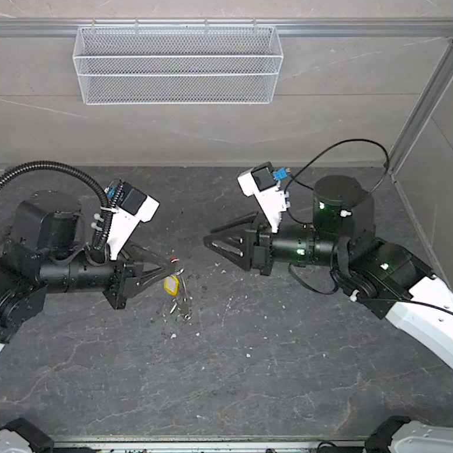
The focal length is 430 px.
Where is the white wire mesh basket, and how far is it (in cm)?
(204, 70), 90.0 cm
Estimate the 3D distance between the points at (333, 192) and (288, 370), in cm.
49.2
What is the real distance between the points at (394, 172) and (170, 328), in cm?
83.5
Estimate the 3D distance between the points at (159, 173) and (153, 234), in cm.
20.8
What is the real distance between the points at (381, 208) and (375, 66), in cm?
37.2
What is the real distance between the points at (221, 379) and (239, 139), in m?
0.643
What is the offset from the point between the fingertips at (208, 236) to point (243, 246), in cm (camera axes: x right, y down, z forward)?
4.5, 1.0, -4.9
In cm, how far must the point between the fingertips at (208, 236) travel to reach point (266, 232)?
11.0
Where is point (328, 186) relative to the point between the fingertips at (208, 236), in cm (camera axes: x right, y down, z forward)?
14.2, -7.2, -11.2
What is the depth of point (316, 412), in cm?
81.6
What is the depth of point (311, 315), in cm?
94.0
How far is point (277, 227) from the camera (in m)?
0.596
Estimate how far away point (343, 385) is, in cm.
85.2
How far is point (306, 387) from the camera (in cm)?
84.8
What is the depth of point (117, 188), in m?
0.508
